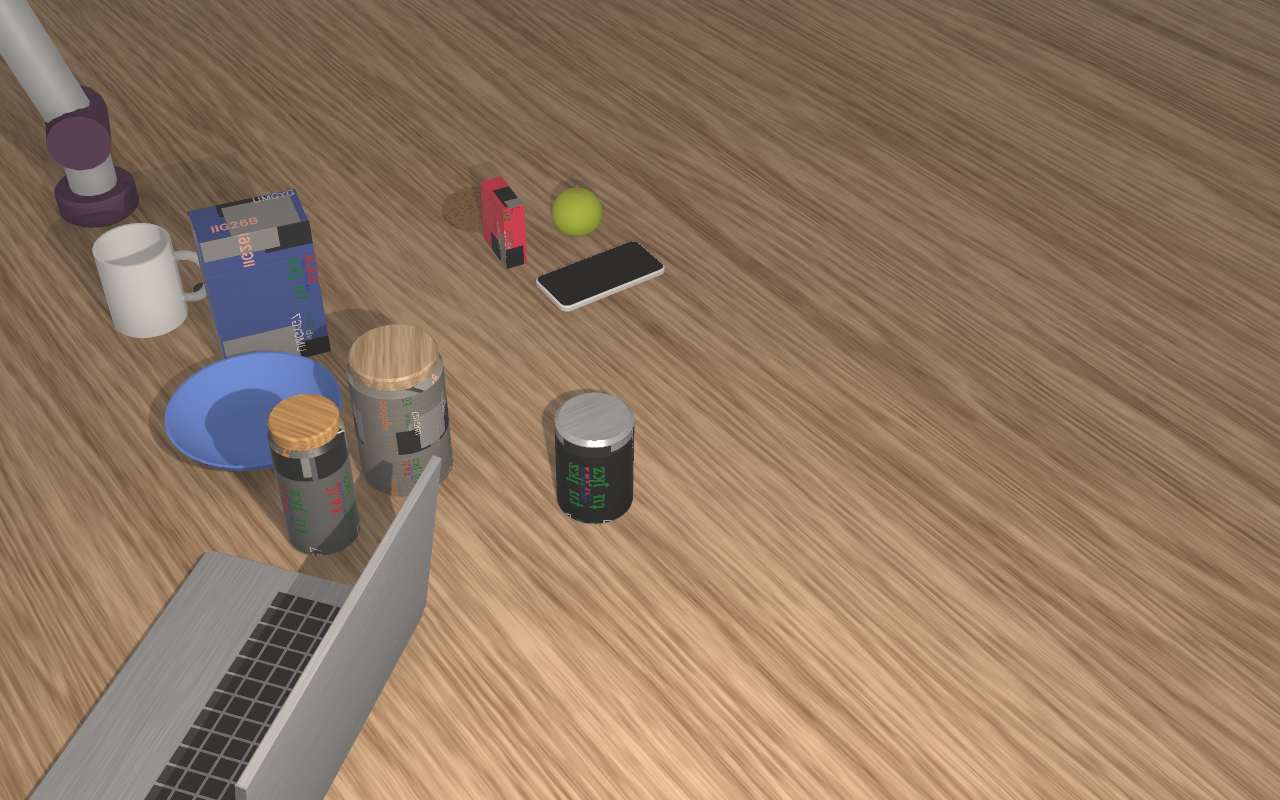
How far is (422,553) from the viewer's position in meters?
1.19

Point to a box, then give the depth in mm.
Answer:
(261, 275), 1452 mm

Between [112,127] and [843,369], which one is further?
[112,127]

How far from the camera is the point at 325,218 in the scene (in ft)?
5.69

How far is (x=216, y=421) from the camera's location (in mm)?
1456

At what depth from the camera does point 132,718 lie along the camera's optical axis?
46.32 inches

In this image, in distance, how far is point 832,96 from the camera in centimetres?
197.4

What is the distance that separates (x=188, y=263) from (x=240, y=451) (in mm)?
343

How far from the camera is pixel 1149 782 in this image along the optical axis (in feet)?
3.81

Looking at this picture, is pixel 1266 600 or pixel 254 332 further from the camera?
pixel 254 332

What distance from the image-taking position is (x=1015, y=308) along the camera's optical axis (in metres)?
1.62

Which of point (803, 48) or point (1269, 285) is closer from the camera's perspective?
point (1269, 285)

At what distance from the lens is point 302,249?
4.764ft

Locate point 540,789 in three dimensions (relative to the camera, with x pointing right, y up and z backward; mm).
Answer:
(-80, -313, -1147)

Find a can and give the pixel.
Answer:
(594, 457)

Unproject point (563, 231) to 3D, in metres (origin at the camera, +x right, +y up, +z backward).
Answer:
(-0.091, 0.201, -1.699)

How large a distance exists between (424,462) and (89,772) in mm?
401

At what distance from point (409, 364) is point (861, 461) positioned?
18.23 inches

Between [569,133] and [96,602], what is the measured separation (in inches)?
35.49
